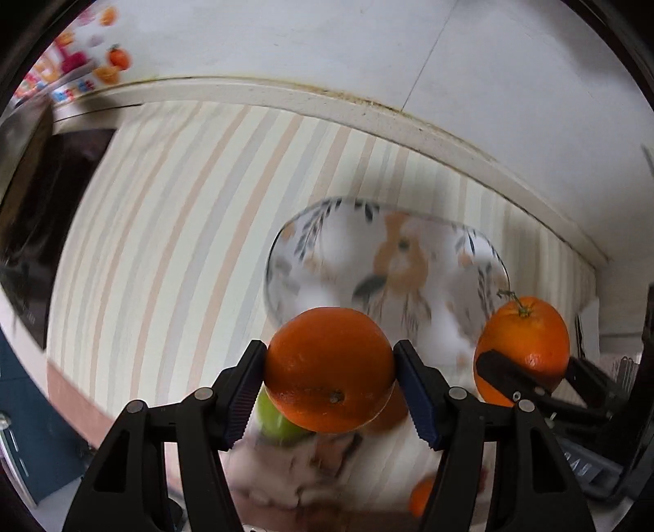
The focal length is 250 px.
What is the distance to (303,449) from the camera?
225mm

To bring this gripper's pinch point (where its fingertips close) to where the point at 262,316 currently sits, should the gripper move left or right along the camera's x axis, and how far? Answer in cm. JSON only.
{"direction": "left", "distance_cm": 6.6}

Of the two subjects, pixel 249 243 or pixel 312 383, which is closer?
pixel 312 383

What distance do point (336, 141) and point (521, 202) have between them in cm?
29.3

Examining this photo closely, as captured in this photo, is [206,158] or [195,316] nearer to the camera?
[195,316]

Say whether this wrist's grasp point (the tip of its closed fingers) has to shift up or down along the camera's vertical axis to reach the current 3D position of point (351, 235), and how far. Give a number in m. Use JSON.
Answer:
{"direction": "up", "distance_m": 0.078}

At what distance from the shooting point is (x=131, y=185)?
0.245 metres

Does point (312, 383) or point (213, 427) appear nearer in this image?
point (213, 427)

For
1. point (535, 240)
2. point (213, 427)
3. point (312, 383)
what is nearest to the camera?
point (213, 427)

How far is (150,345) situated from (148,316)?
3.3cm

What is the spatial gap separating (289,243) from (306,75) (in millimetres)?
208

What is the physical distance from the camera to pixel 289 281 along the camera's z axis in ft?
0.773

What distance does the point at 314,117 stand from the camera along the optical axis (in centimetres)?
28.4

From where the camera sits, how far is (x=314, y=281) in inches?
9.64

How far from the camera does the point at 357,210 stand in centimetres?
24.3

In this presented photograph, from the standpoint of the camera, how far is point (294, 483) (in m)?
0.216

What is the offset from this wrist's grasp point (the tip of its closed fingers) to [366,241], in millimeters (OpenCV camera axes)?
(38, -72, 124)

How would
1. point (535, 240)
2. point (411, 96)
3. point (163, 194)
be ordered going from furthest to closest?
point (535, 240) → point (163, 194) → point (411, 96)

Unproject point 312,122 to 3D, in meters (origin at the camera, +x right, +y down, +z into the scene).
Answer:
(-0.021, -0.201, 0.282)

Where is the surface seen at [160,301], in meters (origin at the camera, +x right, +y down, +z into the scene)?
(-0.187, 0.026, 0.232)

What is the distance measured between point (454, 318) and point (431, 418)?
217mm

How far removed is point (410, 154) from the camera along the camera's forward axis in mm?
289

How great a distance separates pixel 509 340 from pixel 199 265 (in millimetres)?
279

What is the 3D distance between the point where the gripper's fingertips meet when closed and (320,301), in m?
0.113

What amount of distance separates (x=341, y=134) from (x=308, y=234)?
0.490 feet

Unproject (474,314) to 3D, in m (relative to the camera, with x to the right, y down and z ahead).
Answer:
(0.170, 0.043, 0.257)

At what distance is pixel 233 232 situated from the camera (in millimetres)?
252
